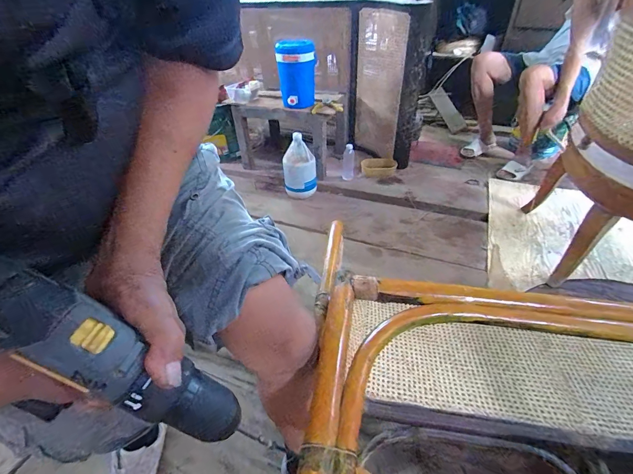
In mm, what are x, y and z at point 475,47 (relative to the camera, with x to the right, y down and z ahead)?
(1018, -1214, 2111)

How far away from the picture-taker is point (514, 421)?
75.3 cm

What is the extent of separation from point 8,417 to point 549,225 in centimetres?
172.5

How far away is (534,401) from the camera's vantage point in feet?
2.638

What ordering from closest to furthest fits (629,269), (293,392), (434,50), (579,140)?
(293,392), (579,140), (629,269), (434,50)

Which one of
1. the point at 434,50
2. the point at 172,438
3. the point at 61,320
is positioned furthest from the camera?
the point at 434,50

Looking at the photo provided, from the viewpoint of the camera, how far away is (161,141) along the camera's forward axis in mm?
285

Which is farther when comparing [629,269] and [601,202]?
[629,269]

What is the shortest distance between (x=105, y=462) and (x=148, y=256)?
0.770 m

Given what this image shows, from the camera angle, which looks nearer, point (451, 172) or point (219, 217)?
point (219, 217)

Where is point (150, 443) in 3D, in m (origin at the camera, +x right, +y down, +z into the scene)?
(-0.378, 0.471, 0.748)

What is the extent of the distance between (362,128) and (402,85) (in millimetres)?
355

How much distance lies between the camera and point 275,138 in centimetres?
214.8

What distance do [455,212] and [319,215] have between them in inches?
25.43

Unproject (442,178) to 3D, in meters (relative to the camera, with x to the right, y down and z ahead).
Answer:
(0.700, -0.329, 1.833)

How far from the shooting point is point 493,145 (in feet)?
6.538

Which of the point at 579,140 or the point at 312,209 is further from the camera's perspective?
the point at 312,209

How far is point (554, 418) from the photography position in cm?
75.9

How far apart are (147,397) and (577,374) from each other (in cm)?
105.2

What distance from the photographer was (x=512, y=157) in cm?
194.5

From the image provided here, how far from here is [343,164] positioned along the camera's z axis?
5.952 ft

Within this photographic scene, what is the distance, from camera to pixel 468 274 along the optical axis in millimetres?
1270

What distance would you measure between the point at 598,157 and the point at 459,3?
5.927ft
